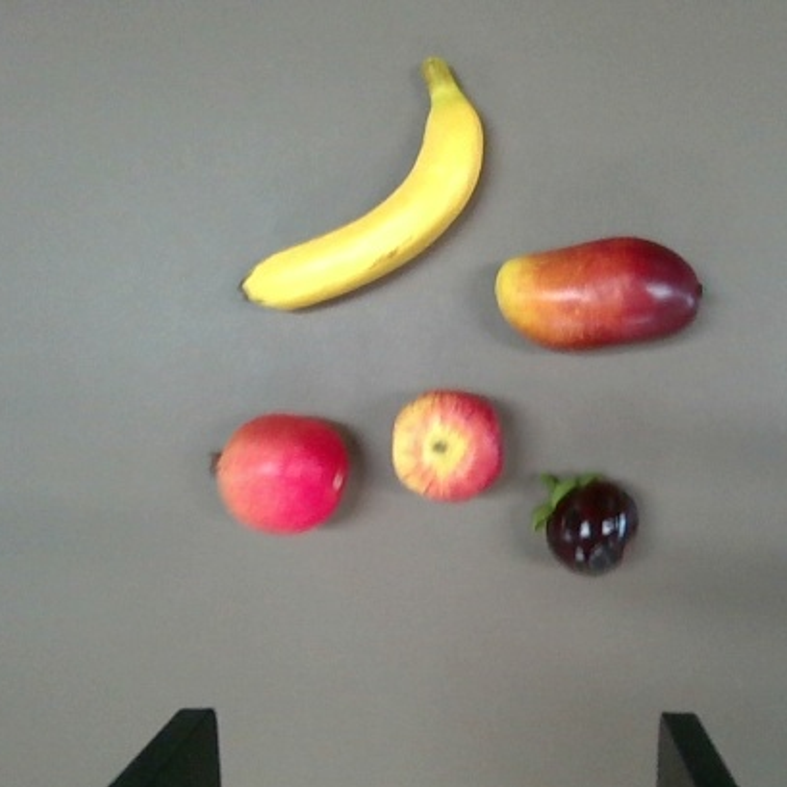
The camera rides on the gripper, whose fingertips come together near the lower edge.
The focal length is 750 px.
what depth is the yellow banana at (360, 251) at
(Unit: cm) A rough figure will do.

45

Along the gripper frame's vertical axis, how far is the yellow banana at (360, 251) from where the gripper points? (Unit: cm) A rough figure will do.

up: 17

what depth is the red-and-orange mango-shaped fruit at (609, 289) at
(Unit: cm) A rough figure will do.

43

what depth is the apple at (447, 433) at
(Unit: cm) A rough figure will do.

44

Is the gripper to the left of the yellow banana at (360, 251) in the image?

Nope

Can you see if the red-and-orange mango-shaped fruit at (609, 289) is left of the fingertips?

Nope

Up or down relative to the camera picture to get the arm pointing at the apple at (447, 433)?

up

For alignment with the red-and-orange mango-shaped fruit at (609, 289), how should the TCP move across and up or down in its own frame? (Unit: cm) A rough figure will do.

right: 8 and up: 14

